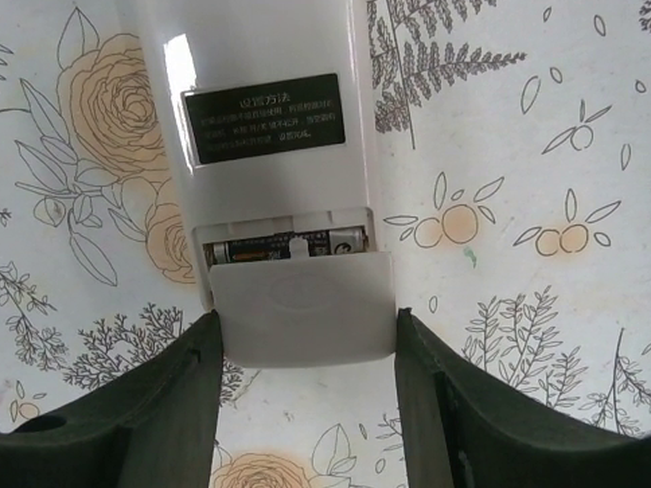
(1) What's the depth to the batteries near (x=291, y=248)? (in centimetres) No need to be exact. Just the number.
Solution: 14
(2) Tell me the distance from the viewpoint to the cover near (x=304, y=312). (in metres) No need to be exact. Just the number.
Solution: 0.14
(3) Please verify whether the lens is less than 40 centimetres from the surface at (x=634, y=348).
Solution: Yes
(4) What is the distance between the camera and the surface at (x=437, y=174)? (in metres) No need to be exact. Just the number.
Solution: 0.15
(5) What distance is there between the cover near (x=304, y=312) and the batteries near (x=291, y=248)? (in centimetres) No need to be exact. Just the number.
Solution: 2
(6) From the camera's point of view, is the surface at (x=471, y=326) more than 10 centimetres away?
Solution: Yes
